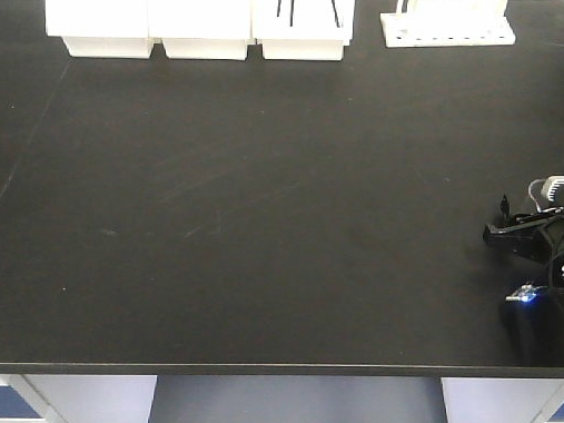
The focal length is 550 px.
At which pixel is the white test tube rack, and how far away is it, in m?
(426, 21), 0.936 m
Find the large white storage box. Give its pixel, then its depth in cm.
(80, 1), 92.5 cm
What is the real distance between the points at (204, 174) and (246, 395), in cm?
77.3
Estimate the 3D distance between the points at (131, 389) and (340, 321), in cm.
65.1
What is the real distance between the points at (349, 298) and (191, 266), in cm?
18.6
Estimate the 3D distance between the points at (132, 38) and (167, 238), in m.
0.389
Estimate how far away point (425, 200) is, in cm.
70.4
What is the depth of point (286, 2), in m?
1.016
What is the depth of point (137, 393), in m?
1.104
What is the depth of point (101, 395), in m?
0.911
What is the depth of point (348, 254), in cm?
65.1
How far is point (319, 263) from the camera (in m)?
0.643
